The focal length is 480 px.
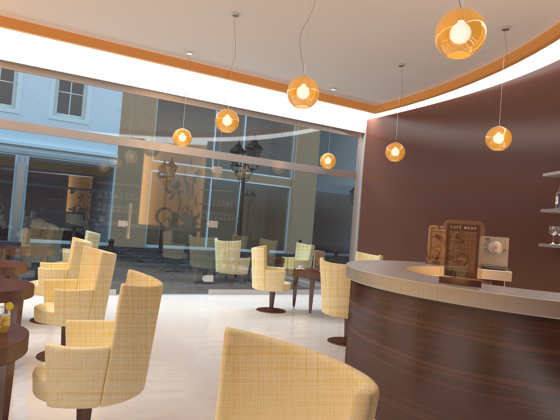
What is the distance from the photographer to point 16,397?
3.50 meters

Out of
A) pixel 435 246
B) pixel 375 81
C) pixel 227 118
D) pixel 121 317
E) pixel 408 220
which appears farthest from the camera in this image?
pixel 408 220

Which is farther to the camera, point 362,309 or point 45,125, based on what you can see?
point 45,125

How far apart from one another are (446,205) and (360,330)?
5.26 meters

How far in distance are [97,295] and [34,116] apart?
4316 mm

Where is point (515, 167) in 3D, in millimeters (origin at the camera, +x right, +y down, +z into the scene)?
(3383, -617, 6968)

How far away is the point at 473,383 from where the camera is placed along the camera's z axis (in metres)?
2.87

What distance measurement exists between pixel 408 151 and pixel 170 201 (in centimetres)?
458

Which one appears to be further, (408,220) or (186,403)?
(408,220)

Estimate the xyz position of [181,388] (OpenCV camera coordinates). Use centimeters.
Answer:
(-80, 146, 395)

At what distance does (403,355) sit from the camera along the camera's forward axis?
321cm

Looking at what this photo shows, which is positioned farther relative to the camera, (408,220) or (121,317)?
(408,220)

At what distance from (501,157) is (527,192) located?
801 millimetres

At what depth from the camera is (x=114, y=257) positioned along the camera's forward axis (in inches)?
181

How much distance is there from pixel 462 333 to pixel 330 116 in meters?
7.63

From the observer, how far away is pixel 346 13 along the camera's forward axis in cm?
586

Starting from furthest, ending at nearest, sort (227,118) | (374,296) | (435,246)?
(227,118) → (435,246) → (374,296)

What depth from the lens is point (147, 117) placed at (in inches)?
327

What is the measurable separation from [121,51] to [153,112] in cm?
116

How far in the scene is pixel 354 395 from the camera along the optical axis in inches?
46.1

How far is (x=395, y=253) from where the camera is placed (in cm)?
944

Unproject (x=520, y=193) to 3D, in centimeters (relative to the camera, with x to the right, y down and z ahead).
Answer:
(339, -23, 681)

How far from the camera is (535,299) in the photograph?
2.69 metres
